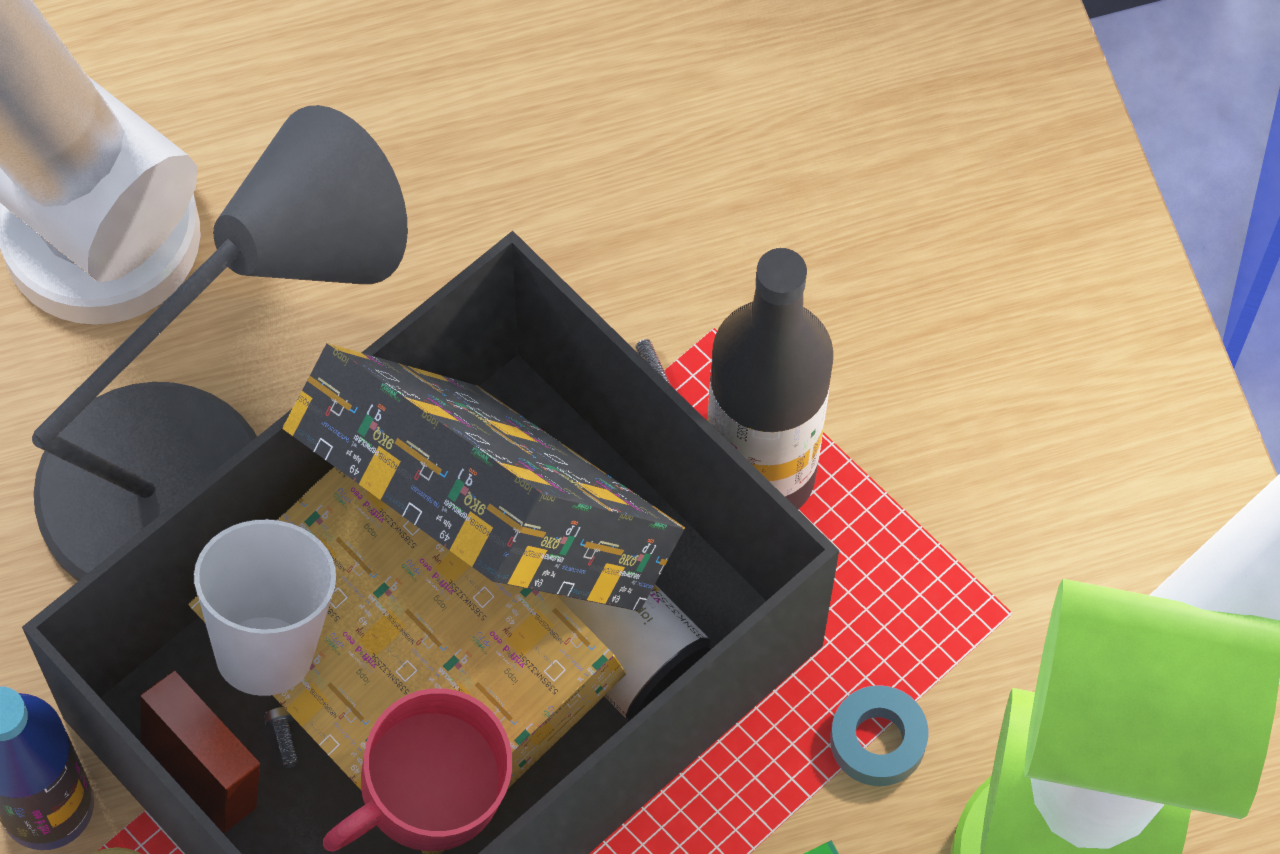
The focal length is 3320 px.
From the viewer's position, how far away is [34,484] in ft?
7.284

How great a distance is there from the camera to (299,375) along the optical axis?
2.269 meters

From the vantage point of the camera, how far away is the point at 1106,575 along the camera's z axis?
221.5 centimetres

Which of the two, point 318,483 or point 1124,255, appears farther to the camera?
point 1124,255

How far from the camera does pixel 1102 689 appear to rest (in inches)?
64.90

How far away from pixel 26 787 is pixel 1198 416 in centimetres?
82.5

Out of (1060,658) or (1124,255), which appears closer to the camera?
(1060,658)

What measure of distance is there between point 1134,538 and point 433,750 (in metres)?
0.510

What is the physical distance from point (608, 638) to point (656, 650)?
3.2 centimetres

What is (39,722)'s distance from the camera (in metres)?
2.005

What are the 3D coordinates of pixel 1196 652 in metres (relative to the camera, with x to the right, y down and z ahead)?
(0.277, 0.112, 1.654)

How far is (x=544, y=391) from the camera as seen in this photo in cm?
226.2

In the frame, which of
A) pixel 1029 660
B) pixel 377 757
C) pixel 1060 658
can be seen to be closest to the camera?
pixel 1060 658

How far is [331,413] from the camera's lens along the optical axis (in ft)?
6.668

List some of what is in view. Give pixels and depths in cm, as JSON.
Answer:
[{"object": "cup", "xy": [264, 602], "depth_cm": 207.9}, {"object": "box", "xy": [482, 480], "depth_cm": 196.1}]

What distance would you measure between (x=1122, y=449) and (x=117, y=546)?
679mm

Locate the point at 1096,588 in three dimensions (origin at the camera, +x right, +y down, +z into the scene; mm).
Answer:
(233, 82, 1692)

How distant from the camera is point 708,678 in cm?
202.9
